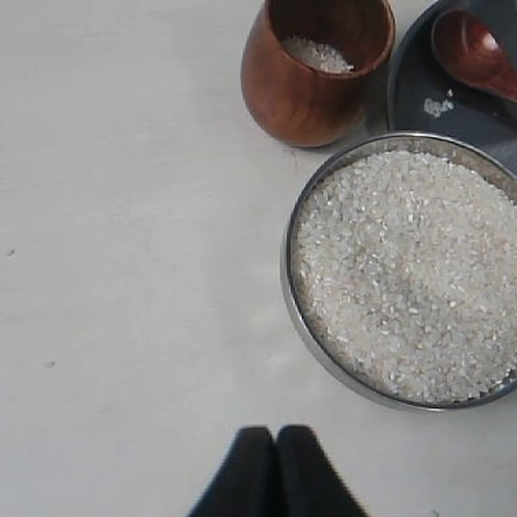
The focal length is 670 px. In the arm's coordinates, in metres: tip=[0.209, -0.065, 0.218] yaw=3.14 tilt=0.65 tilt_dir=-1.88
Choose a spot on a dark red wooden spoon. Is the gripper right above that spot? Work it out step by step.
Dark red wooden spoon: at (468, 51)
Going straight down, the gripper lands at: (170, 475)
Error right in the picture ≈ 0.174 m
Error up in the picture ≈ 0.253 m
Picture right, in the arm's axes = (cos(yaw), sin(yaw)) = (cos(3.14), sin(3.14)) = (-1.000, 0.002)
Picture up, in the arm's axes = (-sin(yaw), cos(yaw)) = (-0.002, -1.000)
Move = error right × picture right + error up × picture up = 0.174 × (-1.000, 0.002) + 0.253 × (-0.002, -1.000) = (-0.175, -0.253) m
Target = tip + move = (0.209, -0.065) + (-0.175, -0.253) = (0.034, -0.318) m
Length of the move = √((-0.175)² + (-0.253)²) = 0.308 m
Lined up (within 0.02 m)? 0.308 ≥ 0.02, so no
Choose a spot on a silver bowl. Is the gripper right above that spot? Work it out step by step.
Silver bowl: at (455, 151)
Going straight down, the gripper lands at: (170, 475)
Error right in the picture ≈ 0.133 m
Error up in the picture ≈ 0.158 m
Picture right, in the arm's axes = (cos(yaw), sin(yaw)) = (cos(3.14), sin(3.14)) = (-1.000, 0.002)
Picture up, in the arm's axes = (-sin(yaw), cos(yaw)) = (-0.002, -1.000)
Move = error right × picture right + error up × picture up = 0.133 × (-1.000, 0.002) + 0.158 × (-0.002, -1.000) = (-0.133, -0.158) m
Target = tip + move = (0.209, -0.065) + (-0.133, -0.158) = (0.076, -0.223) m
Length of the move = √((-0.133)² + (-0.158)²) = 0.207 m
Lined up (within 0.02 m)? 0.207 ≥ 0.02, so no
